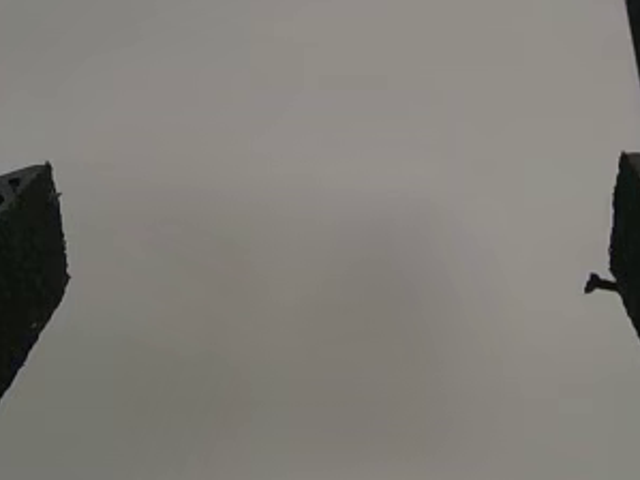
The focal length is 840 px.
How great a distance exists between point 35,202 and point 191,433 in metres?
0.178

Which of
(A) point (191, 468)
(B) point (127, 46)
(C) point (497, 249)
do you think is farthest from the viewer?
(B) point (127, 46)

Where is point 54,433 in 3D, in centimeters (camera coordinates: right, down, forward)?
(-8.6, 6.3, 28.4)

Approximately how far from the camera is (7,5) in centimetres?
40.1

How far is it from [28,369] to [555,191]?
20.4 cm

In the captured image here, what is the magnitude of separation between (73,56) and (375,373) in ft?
0.665

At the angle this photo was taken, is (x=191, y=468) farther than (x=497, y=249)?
No

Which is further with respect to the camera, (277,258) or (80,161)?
(80,161)

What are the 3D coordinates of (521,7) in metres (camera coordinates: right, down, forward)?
(0.095, -0.109, 0.385)

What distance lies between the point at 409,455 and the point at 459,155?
0.125 m

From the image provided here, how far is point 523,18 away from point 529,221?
115mm

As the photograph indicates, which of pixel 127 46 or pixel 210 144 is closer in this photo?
pixel 210 144

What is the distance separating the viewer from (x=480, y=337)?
11.55 inches

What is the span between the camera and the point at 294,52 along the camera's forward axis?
375 millimetres

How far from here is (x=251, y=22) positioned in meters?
0.387

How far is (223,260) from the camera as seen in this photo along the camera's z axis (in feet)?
1.040

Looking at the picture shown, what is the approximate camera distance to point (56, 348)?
30.1 centimetres

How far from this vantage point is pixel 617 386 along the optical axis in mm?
280

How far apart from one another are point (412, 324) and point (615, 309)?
73 millimetres

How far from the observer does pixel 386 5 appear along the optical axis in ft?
1.279

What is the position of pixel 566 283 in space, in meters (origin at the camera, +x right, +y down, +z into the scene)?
(0.090, 0.016, 0.303)

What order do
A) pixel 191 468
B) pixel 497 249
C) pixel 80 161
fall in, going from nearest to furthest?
1. pixel 191 468
2. pixel 497 249
3. pixel 80 161

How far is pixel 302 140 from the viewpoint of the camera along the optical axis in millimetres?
347
